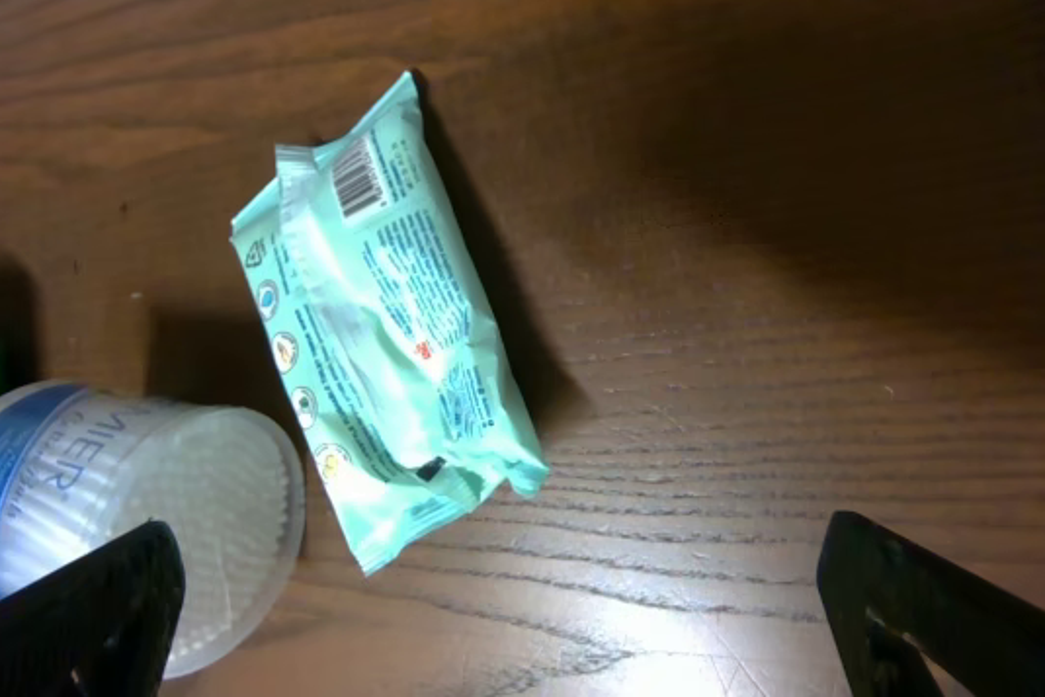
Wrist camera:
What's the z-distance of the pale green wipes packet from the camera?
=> 0.186 m
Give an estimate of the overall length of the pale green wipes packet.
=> 0.126 m
